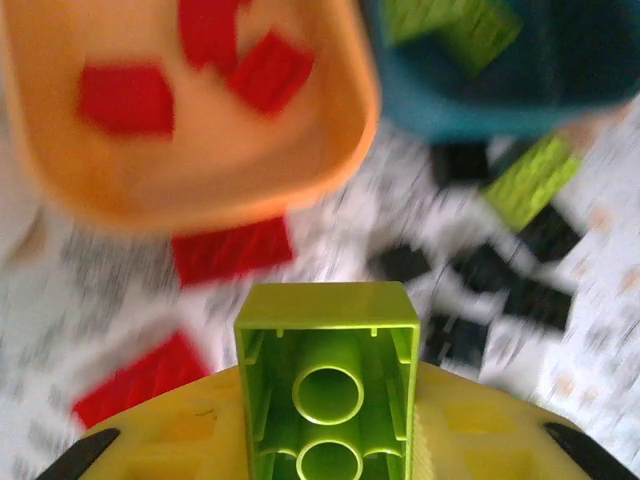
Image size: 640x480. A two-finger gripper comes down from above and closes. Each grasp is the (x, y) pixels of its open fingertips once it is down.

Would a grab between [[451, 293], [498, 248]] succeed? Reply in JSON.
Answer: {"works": true}

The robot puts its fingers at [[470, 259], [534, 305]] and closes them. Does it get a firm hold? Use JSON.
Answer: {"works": false, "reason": "finger_hits_object"}

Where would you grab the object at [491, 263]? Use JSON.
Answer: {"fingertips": [[446, 242], [507, 295]]}

